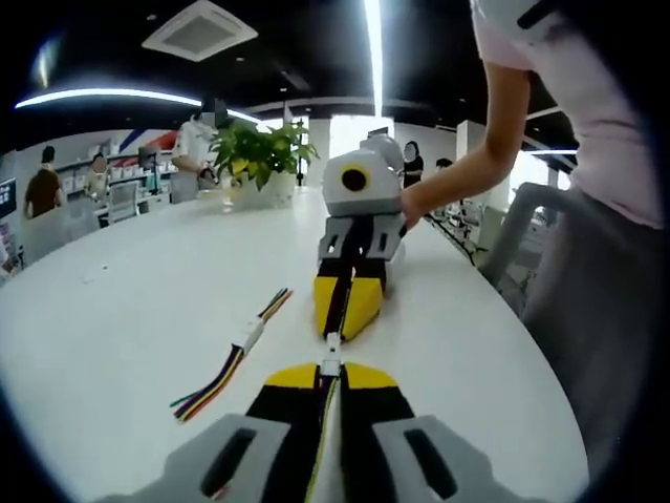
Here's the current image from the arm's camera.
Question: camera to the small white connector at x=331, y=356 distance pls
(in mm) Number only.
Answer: 128

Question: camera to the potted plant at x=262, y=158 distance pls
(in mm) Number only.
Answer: 628

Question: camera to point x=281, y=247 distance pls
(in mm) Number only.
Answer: 352

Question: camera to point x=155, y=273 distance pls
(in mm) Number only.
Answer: 232

